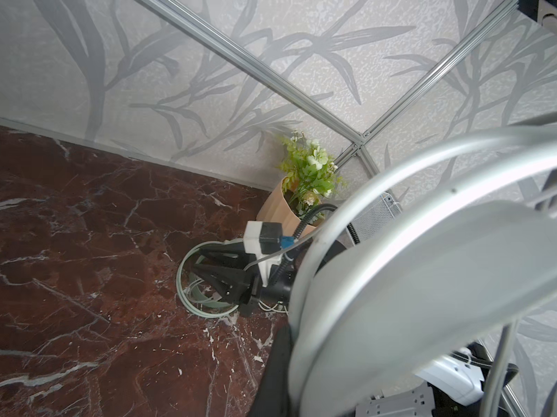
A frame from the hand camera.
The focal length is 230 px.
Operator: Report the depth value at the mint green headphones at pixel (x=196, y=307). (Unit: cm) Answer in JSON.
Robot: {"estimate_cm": 58.4}
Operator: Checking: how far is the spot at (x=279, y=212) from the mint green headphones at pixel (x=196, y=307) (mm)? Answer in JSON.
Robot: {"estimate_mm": 330}
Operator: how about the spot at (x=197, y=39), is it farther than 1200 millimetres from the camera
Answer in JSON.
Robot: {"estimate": false}
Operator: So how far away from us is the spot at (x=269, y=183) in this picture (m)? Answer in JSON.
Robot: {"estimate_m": 1.017}
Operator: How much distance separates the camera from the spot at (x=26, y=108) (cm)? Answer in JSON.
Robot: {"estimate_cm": 57.0}
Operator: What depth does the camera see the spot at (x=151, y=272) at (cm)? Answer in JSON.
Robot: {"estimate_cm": 56.6}
